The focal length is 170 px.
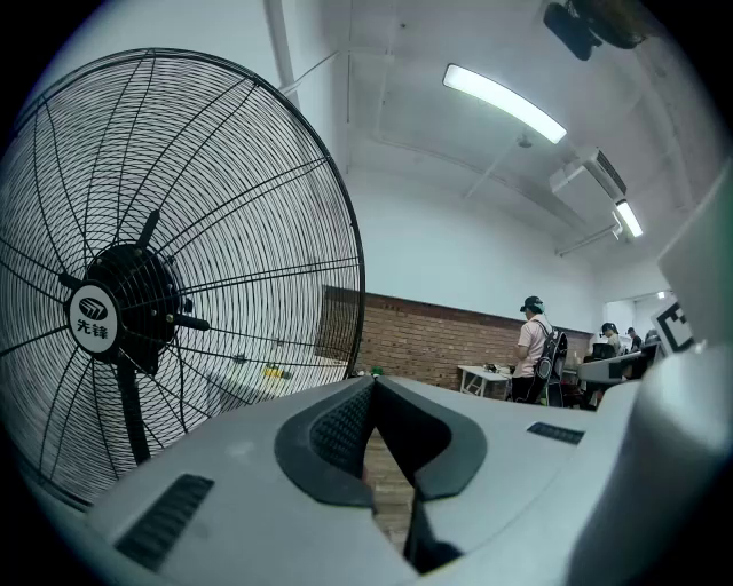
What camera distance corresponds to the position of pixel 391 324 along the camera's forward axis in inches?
73.44

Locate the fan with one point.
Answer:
(172, 275)

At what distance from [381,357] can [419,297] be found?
76.8 cm

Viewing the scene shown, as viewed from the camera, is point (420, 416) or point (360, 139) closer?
point (420, 416)

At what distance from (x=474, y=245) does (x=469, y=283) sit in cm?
52.0

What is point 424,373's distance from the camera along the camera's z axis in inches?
70.57

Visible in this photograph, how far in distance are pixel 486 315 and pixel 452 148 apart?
2.04 meters

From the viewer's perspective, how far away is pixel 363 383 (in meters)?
0.09

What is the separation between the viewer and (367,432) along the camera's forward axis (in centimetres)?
9.0

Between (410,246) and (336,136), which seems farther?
(410,246)

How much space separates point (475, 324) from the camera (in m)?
1.91

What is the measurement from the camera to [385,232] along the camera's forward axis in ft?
6.15

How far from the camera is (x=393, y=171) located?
6.550 feet

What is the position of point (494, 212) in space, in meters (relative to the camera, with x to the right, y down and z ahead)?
(1.842, -1.183, 2.071)

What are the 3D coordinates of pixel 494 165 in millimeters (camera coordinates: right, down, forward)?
(1499, -1522, 1510)

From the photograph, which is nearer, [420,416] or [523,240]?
[420,416]

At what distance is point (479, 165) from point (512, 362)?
2.57 meters

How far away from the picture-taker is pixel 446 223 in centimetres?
196.3
